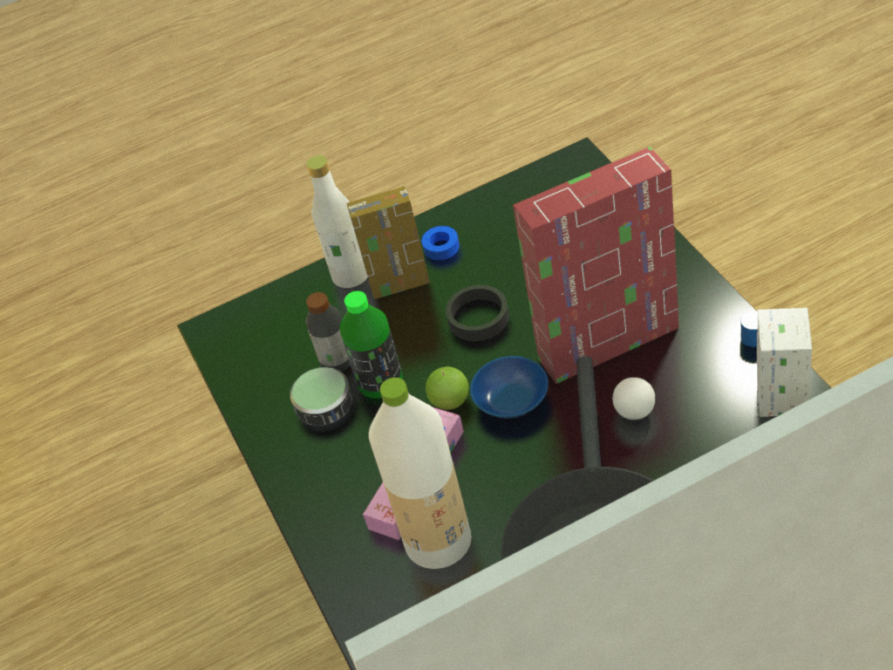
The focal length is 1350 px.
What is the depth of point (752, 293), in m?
2.78
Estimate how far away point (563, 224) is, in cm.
169.9
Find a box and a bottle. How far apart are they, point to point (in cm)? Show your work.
Box: at (389, 242), depth ≈ 199.6 cm
Bottle: at (368, 345), depth ≈ 185.4 cm
Difference across the image ≈ 15.2 cm
Depth difference = 199.6 - 185.4 = 14.2 cm
Total distance = sqrt(difference across the image^2 + depth difference^2) = sqrt(15.2^2 + 14.2^2) = 20.8 cm
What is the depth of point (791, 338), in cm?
171.5
